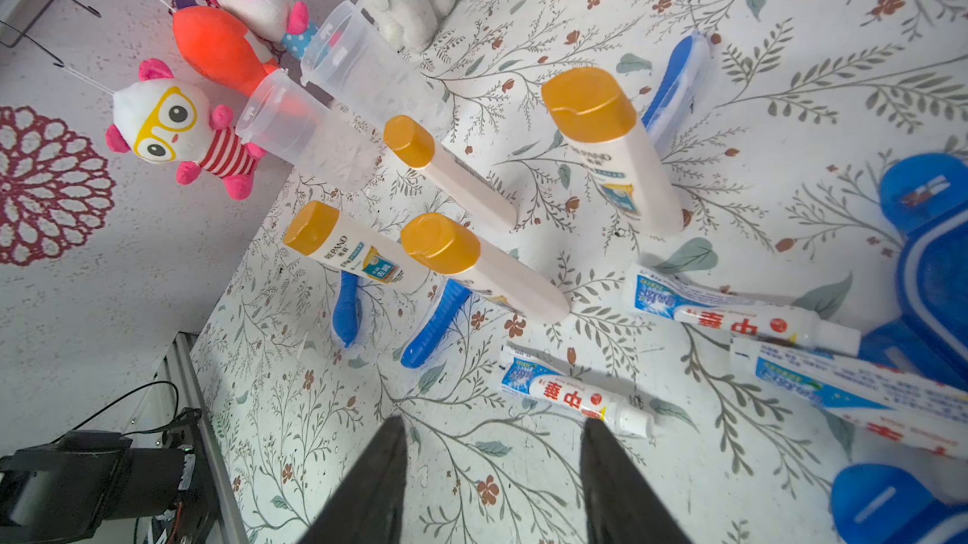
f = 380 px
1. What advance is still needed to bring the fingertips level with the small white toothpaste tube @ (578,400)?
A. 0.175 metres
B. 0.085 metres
B
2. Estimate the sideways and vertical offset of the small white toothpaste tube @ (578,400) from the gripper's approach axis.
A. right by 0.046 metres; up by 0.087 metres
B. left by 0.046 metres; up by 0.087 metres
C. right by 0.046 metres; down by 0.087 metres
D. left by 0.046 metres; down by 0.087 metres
C
